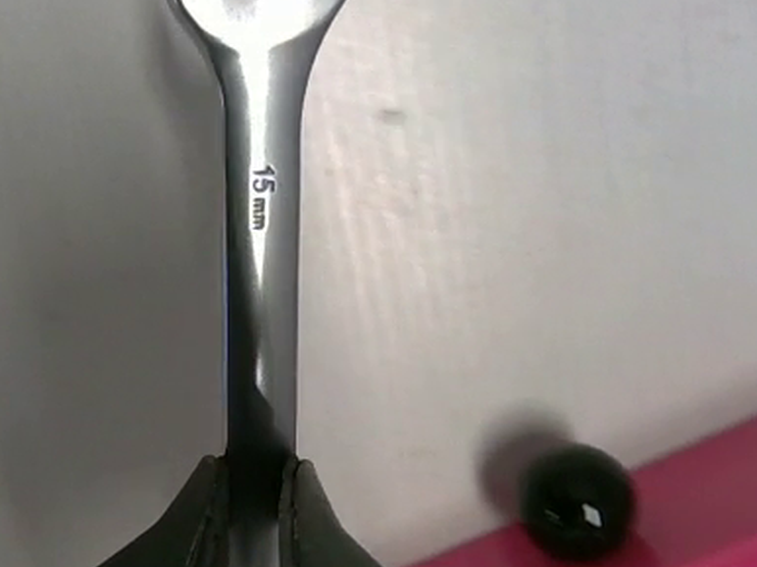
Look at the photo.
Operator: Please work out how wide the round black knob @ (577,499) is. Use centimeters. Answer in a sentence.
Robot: The width of the round black knob @ (577,499) is 2.7 cm.
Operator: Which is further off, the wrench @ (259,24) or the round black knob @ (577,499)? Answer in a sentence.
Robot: Looking at the wrench @ (259,24) and the round black knob @ (577,499), the one further back is the round black knob.
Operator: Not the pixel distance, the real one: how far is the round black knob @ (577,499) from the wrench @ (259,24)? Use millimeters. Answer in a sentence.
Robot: The actual distance between the round black knob @ (577,499) and the wrench @ (259,24) is close to 132 mm.
